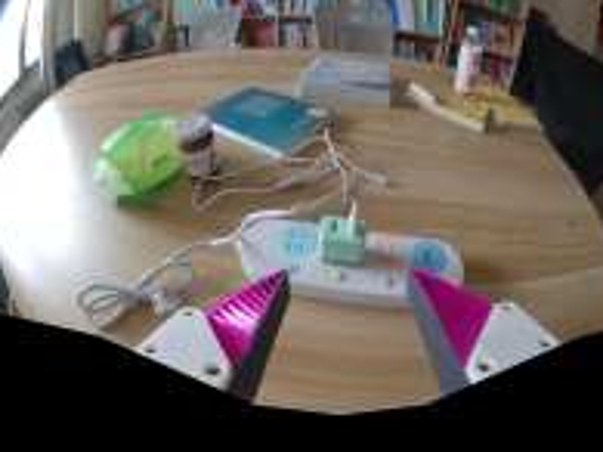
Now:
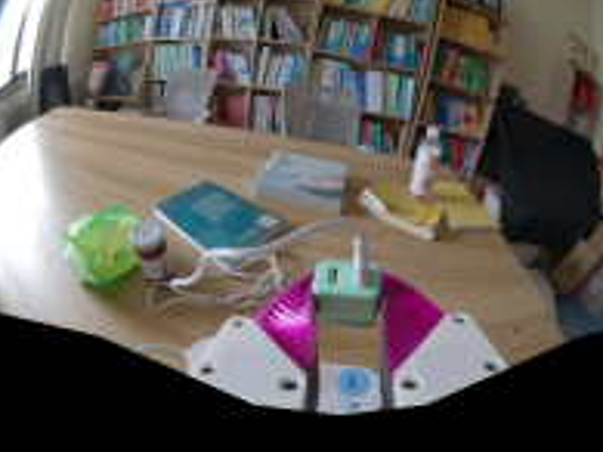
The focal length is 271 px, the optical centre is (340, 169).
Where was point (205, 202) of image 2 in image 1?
[250, 103]
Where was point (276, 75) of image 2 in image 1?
[304, 2]
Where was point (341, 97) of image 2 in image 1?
[372, 16]
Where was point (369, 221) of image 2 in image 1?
[418, 113]
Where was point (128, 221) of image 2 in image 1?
[169, 124]
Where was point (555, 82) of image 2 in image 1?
[581, 13]
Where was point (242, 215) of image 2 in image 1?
[290, 109]
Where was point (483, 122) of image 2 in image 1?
[516, 42]
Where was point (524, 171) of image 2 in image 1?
[558, 93]
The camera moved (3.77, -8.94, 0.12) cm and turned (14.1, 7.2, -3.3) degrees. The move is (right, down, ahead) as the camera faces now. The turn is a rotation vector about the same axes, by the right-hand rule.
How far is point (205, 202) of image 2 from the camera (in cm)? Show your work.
Same point in image 1: (250, 103)
Lens distortion: too large to triangulate
Estimated depth ≈ 52.1 cm
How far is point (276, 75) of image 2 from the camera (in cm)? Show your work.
Same point in image 1: (304, 2)
Lens distortion: too large to triangulate
Estimated depth ≈ 180.9 cm
